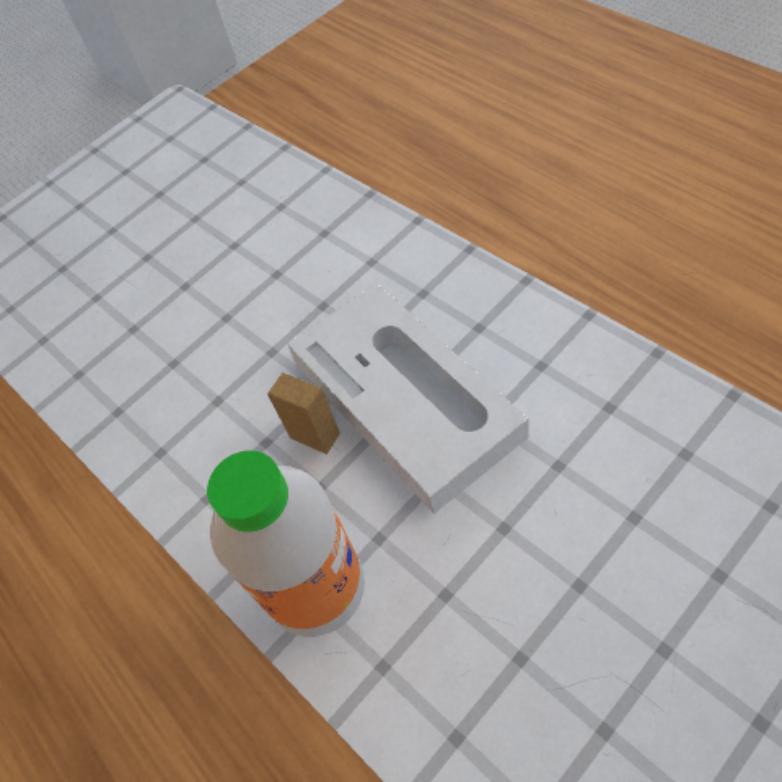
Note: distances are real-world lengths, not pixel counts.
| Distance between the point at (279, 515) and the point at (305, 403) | 109 millimetres |
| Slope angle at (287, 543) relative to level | 60 deg |
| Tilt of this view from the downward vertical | 34 deg |
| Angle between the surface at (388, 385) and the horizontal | 0 deg |
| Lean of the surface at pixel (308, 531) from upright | 30 deg |
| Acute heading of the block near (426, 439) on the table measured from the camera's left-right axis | 52 deg |
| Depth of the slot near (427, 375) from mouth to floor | 20 millimetres |
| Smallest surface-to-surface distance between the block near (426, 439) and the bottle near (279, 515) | 47 millimetres |
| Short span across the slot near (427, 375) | 20 millimetres |
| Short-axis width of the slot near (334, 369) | 8 millimetres |
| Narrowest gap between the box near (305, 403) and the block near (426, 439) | 9 millimetres |
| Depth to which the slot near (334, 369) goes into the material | 4 millimetres |
